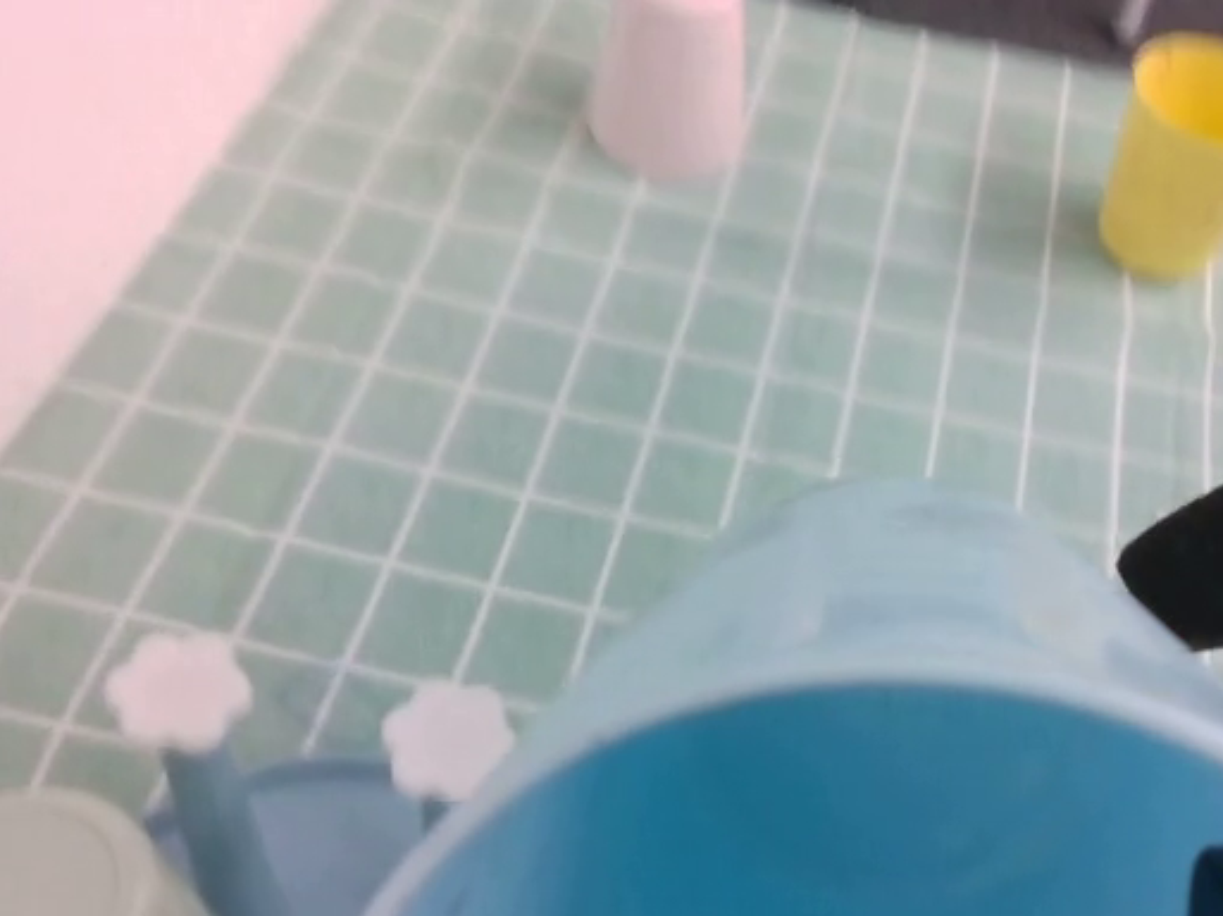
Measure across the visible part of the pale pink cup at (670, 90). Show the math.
Physical size ≈ 7.4 cm
Edges: (590, 90), (742, 90)
Apparent size = 742 - 590 = 152 px
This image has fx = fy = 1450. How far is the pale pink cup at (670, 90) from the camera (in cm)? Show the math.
Distance = focal length * physical size / apparent size = 1450 * 7.4 / 152 = 70.6 cm
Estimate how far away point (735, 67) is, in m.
0.691
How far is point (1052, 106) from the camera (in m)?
0.795
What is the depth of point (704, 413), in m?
0.616
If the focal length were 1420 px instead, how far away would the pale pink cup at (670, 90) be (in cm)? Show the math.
Distance = focal length * physical size / apparent size = 1420 * 7.4 / 152 = 69.1 cm
